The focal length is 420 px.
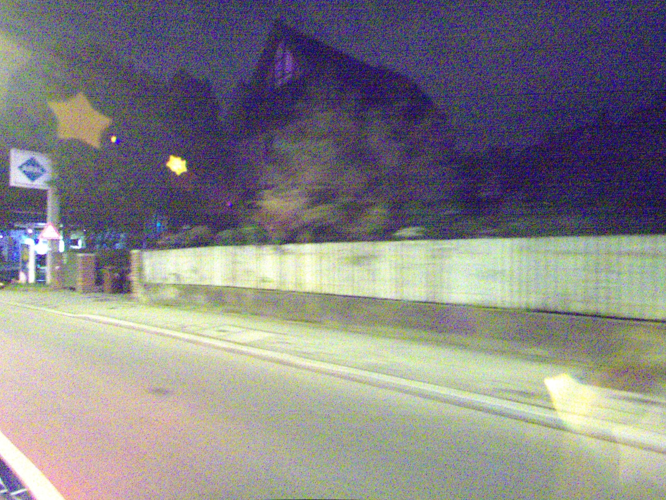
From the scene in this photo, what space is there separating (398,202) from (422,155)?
106 cm

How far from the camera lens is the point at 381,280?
7367 millimetres

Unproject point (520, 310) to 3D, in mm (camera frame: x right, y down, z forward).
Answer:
(2504, 789, 5697)

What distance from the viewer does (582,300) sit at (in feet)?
17.3

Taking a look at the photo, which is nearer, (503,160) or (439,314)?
(439,314)

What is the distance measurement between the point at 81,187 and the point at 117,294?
15.9 feet

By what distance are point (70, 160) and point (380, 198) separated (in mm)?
16810

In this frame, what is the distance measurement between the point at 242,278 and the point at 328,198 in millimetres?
2668

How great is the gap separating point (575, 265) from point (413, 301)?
7.44ft

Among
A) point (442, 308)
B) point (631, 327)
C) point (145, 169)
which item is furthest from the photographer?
point (145, 169)

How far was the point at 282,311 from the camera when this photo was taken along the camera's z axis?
8.46m

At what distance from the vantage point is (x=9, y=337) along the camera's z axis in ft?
25.0

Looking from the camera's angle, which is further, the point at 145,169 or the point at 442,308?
the point at 145,169

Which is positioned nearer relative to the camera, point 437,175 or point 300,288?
point 437,175

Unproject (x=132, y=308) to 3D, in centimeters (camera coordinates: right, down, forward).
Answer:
(-556, 157, 1131)

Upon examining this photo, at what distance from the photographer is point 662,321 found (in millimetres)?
4826

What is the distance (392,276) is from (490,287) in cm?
157

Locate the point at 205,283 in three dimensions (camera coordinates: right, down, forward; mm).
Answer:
(-3210, 829, 10341)

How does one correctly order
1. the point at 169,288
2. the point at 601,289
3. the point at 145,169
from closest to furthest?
the point at 601,289 → the point at 169,288 → the point at 145,169

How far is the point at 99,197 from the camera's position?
20193 millimetres

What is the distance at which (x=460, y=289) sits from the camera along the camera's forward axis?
625 centimetres

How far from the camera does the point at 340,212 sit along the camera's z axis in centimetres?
776

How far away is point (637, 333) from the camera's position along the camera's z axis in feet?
16.0
